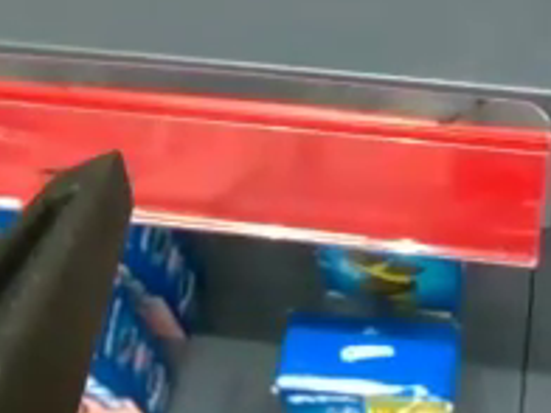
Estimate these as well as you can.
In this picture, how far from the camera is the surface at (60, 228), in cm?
10.9

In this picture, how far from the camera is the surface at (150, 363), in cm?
62.4

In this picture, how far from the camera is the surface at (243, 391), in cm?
63.5

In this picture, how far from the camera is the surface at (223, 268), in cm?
68.9

